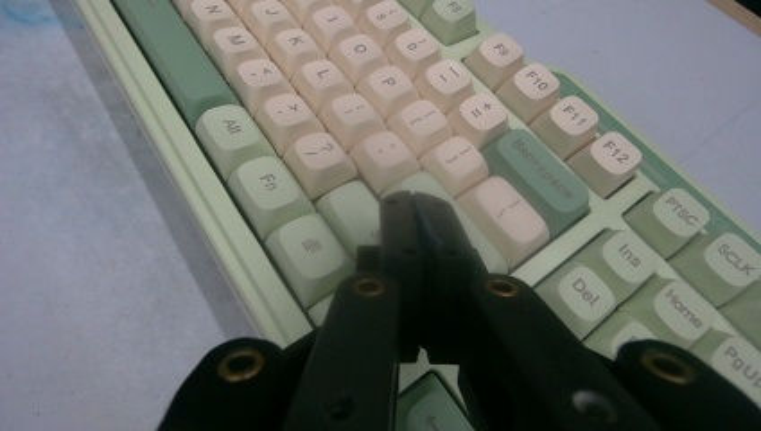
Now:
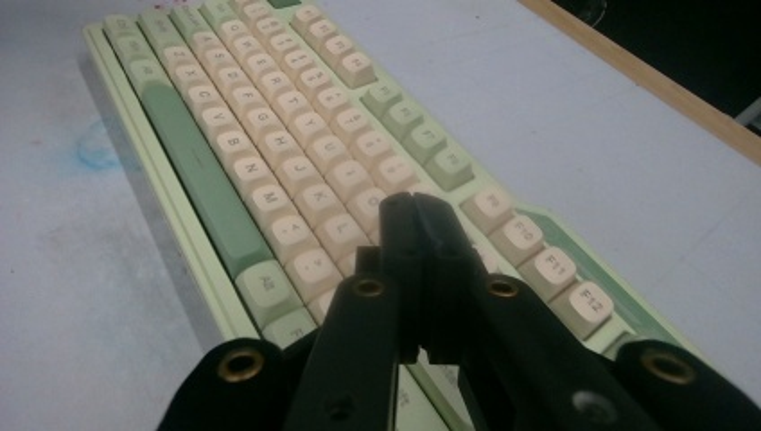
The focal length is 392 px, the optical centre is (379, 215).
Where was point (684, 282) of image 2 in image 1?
[707, 166]
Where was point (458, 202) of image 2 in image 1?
[460, 58]
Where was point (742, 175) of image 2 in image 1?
out of view
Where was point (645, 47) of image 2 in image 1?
out of view
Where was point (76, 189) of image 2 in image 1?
[1, 43]
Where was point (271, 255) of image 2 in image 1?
[238, 103]
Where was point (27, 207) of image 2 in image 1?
out of view
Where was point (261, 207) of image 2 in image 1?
[224, 48]
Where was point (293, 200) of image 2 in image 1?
[264, 49]
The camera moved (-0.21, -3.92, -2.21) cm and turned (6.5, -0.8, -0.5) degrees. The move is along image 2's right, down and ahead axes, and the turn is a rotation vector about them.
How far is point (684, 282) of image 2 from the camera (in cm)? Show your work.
Match in image 1: (707, 166)
Lens distortion: small
Corrected for the turn = (707, 166) rotated by (-6.5, 0.8, 0.5) degrees = (714, 213)
Shift in y = 213 - 282 = -69 px
Pixels from centre = 213 - 215 = -2 px
Depth = (focal length * move down - pixels from centre * move ahead) / shift = (392 * (-3.92) - (-2) * (-2.21)) / (-69) = (-1536.64 - 4.42) / (-69) = -1541.06 / (-69) = 22.3 cm
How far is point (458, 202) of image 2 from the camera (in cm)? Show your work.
Match in image 1: (460, 58)
Lens distortion: small
Corrected for the turn = (460, 58) rotated by (-6.5, 0.8, 0.5) degrees = (464, 108)
Shift in y = 108 - 202 = -94 px
Pixels from centre = 108 - 215 = -107 px
Depth = (focal length * move down - pixels from centre * move ahead) / shift = (392 * (-3.92) - (-107) * (-2.21)) / (-94) = (-1536.64 - 236.47) / (-94) = -1773.11 / (-94) = 18.9 cm
